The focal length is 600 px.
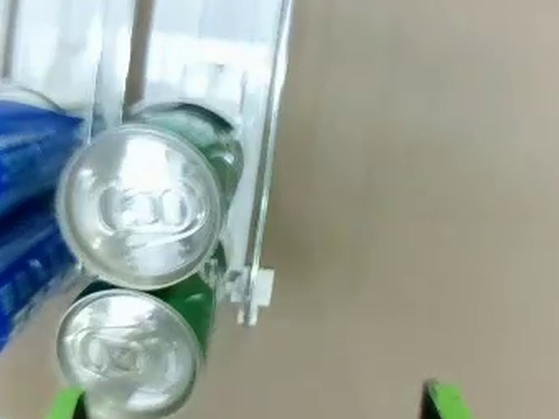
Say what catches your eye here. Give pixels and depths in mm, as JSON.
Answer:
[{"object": "green cans", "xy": [147, 205], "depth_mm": 176}]

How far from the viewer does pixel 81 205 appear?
17.5 cm

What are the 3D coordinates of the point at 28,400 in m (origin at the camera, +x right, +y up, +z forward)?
(-0.164, -0.125, 0.357)

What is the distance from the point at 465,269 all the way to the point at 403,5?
0.150m

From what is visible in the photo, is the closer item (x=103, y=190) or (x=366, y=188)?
(x=103, y=190)

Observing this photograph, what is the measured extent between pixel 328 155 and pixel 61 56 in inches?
6.00

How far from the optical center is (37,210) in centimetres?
24.8

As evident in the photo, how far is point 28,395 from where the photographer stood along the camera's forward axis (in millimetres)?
356

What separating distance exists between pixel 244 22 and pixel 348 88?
64 millimetres

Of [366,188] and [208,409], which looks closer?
[366,188]

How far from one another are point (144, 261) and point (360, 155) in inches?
6.55

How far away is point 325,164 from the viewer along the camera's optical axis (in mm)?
317

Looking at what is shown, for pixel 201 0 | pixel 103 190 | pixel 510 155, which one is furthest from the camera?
pixel 510 155

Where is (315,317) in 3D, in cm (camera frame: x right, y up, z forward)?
(2.1, -6.2, 33.9)

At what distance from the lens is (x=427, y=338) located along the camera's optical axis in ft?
1.120

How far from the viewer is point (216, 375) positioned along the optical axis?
0.349m

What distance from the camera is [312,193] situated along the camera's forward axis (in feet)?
1.054

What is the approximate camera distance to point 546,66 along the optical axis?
0.990ft
